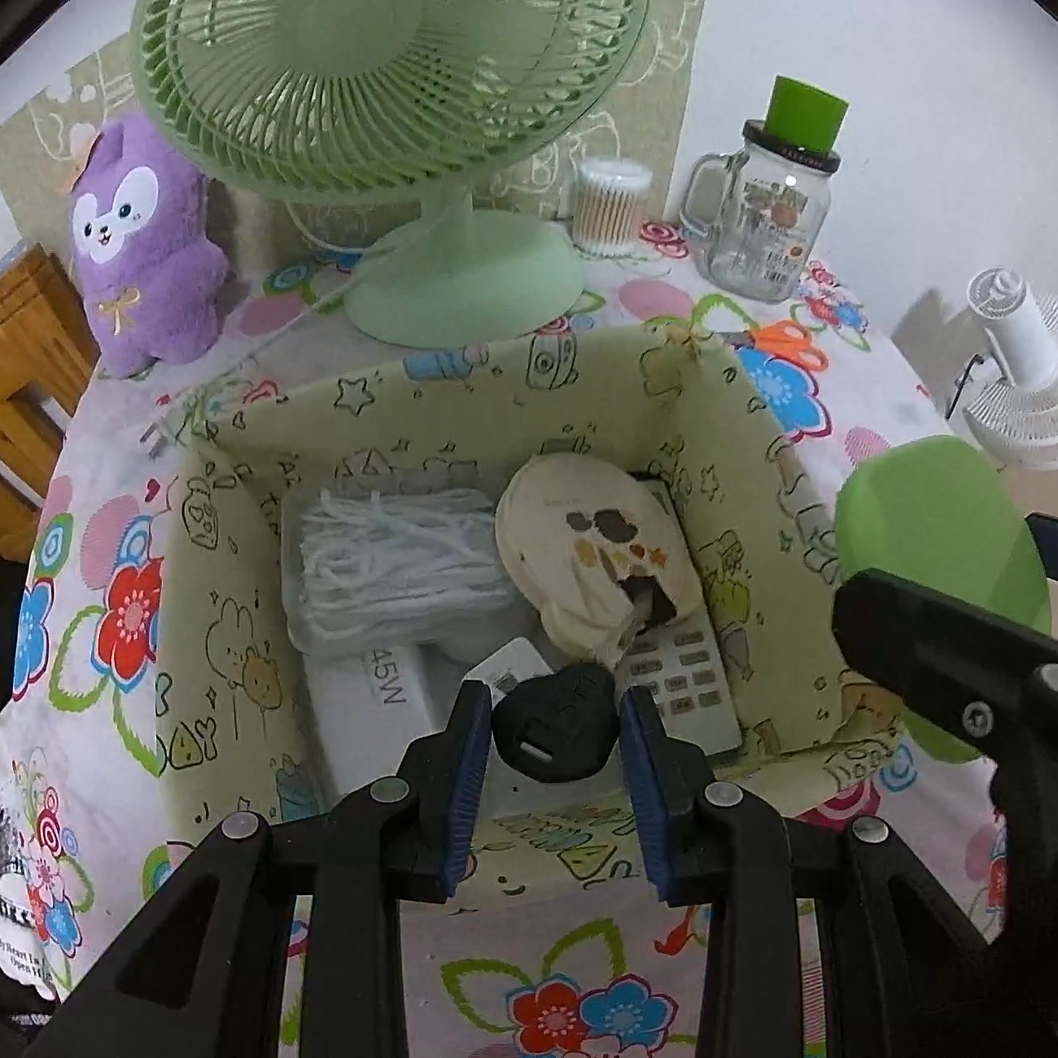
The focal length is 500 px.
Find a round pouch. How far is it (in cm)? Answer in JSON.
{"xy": [593, 554], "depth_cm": 17.0}
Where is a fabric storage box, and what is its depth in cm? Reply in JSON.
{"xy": [415, 424], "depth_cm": 16.2}
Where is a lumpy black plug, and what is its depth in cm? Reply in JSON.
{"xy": [556, 723], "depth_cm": 11.7}
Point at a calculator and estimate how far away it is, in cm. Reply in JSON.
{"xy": [679, 675], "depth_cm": 18.2}
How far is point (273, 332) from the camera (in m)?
0.295
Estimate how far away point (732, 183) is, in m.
0.258
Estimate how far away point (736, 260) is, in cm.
30.5
